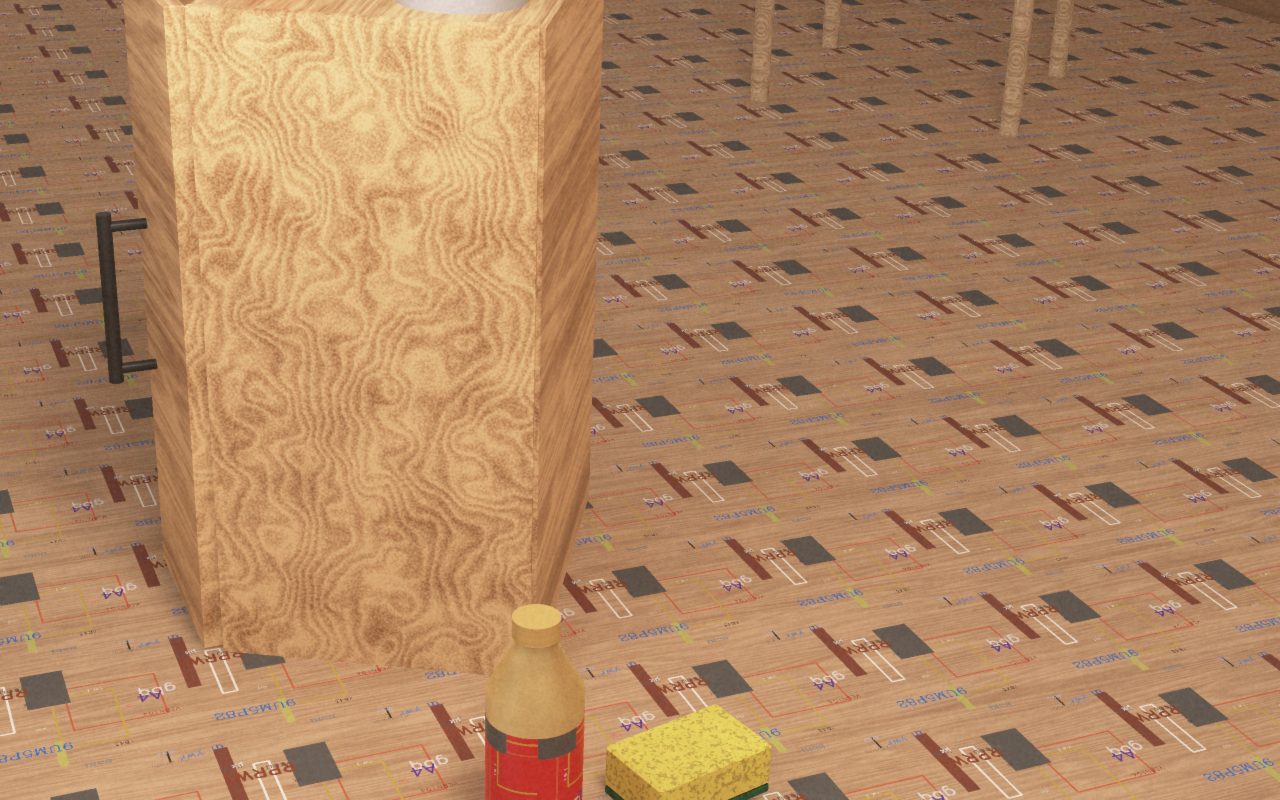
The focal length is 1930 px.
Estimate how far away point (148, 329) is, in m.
1.460
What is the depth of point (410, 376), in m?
1.320
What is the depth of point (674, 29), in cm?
329.9
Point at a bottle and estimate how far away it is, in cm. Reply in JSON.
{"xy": [534, 714], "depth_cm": 115.7}
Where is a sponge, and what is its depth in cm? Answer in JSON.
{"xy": [690, 760], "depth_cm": 125.6}
